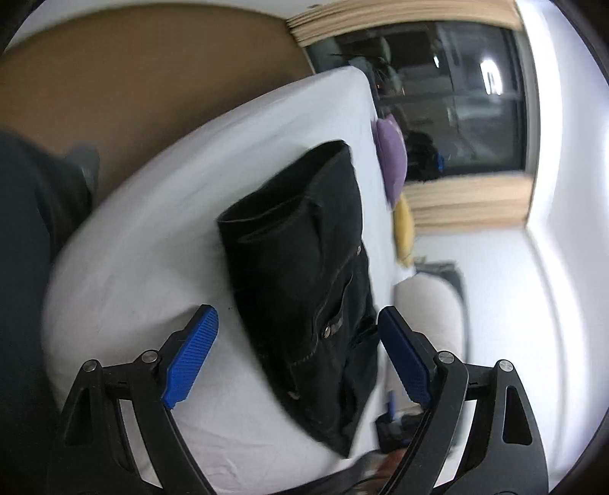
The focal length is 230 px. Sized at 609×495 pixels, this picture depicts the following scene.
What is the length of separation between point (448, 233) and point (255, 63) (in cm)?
376.2

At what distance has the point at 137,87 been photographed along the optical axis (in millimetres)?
598

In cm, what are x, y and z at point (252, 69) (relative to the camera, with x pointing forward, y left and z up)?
(126.1, 33.1, 125.3)

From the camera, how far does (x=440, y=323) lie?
94.5 cm

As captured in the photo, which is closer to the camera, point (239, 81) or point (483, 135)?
point (239, 81)

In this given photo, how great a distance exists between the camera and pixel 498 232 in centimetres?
285.2

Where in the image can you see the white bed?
[171,247]

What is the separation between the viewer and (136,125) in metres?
0.64

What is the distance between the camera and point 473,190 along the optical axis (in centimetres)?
260.7

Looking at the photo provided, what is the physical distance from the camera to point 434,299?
1.04m

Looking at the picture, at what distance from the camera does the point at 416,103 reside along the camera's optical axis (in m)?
2.41

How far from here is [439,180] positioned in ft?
9.24

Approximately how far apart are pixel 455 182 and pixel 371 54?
213.6 cm

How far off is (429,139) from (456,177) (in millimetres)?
662

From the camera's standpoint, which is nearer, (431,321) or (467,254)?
(431,321)

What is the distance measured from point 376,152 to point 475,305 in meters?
2.66

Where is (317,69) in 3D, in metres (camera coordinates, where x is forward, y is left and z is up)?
(2.328, -0.235, 2.280)

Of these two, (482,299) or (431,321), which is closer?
(431,321)
